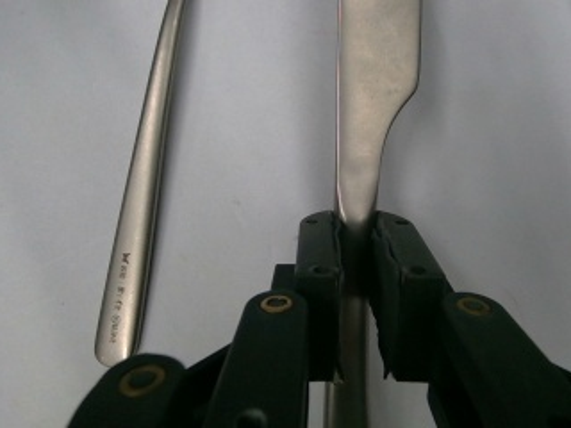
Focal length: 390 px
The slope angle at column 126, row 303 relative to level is 5°.
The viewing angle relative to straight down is 6°.
